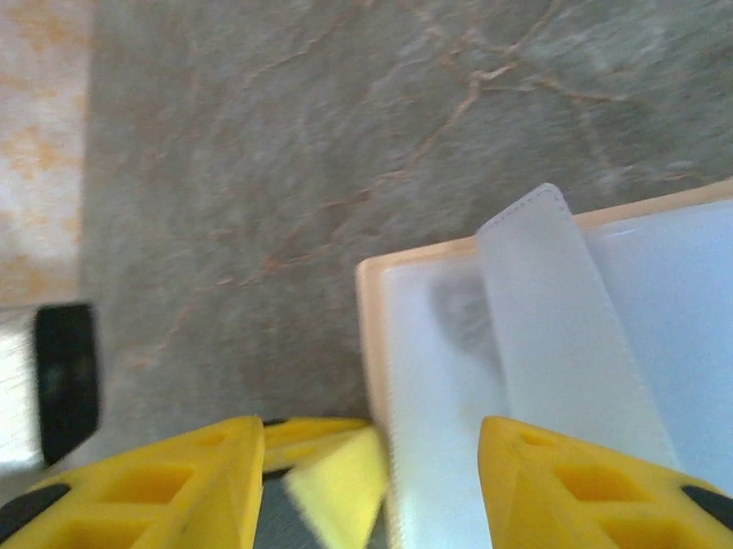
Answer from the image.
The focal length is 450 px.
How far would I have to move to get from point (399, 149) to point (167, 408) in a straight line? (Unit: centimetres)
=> 22.8 cm.
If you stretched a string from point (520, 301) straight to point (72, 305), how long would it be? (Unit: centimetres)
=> 13.3 cm.
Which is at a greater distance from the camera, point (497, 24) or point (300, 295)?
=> Point (300, 295).
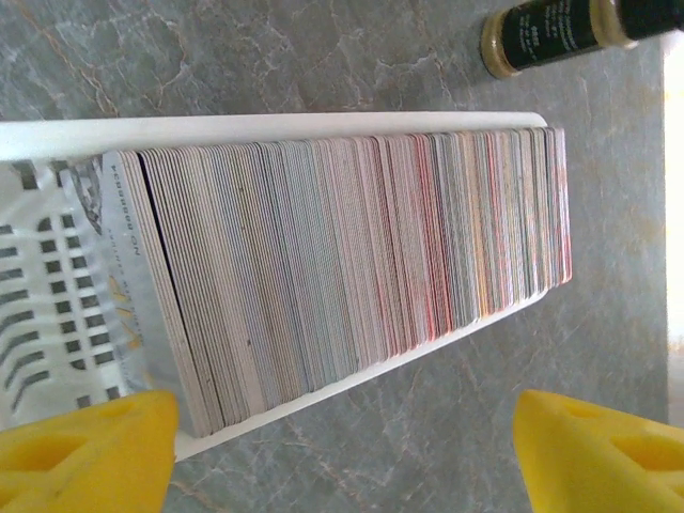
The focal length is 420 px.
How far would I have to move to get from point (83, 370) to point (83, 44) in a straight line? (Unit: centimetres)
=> 11.6 cm.
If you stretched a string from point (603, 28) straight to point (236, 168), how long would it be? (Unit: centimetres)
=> 19.7 cm.
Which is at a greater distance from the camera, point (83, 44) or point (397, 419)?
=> Point (397, 419).
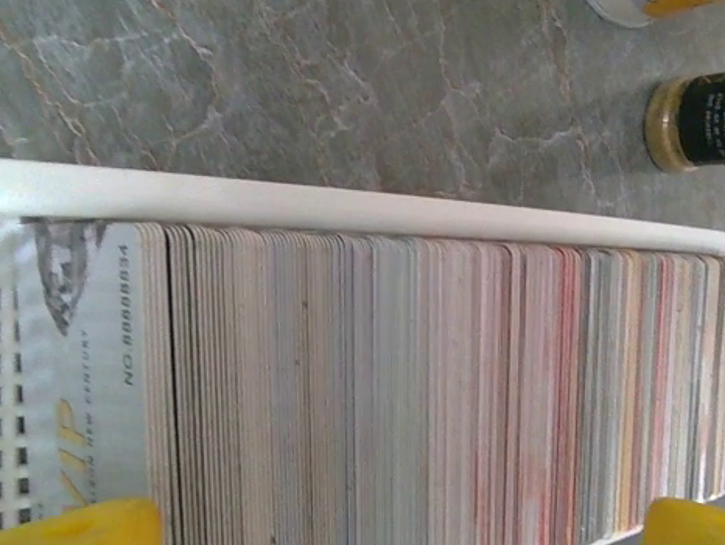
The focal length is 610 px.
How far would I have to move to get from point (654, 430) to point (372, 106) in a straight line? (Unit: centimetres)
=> 13.0 cm.
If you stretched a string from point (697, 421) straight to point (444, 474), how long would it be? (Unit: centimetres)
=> 10.5 cm.
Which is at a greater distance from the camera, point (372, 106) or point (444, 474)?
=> Point (372, 106).
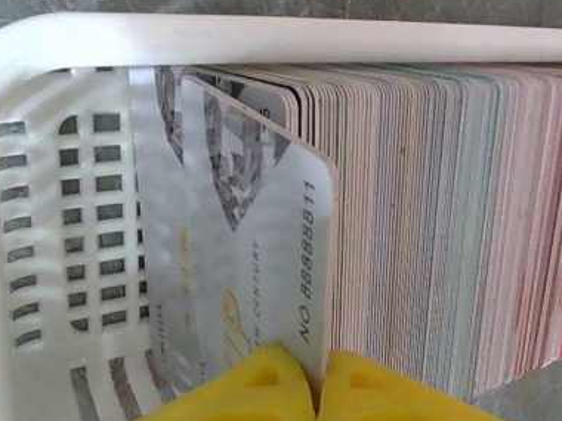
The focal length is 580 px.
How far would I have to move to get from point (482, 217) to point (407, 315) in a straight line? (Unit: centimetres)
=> 2.8 cm.
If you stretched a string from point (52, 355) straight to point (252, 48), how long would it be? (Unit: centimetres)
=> 9.6 cm.
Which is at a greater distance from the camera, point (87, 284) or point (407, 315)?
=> Point (87, 284).
